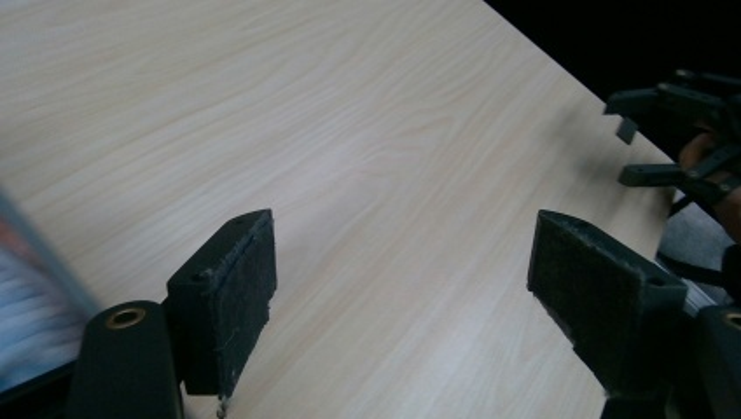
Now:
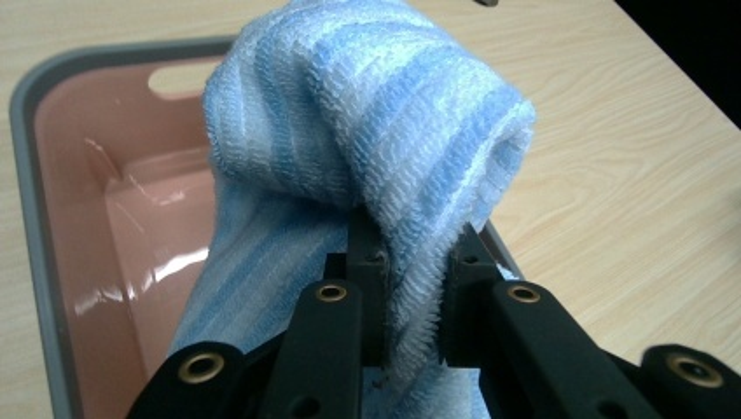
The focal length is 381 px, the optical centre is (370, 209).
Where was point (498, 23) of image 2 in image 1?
out of view
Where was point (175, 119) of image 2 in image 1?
out of view
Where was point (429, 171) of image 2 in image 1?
out of view
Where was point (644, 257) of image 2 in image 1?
[466, 237]
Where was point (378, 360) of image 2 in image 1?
on the gripper
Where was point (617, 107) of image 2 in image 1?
[417, 60]
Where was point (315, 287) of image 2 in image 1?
on the gripper
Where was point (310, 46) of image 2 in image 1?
out of view
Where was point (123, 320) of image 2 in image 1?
out of view
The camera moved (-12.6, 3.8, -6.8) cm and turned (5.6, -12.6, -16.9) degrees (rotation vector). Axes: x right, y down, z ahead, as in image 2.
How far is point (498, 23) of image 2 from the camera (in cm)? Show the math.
Match in image 1: out of view, so can't triangulate
Depth by eye: about 46.8 cm
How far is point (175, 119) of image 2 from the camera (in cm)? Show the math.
Match in image 1: out of view, so can't triangulate
Depth by eye: about 24.4 cm
